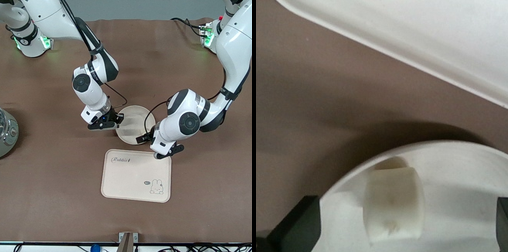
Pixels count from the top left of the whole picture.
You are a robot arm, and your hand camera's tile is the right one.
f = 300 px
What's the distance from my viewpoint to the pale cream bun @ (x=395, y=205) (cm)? 17.5 cm
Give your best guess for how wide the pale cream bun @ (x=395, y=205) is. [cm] 3.7 cm
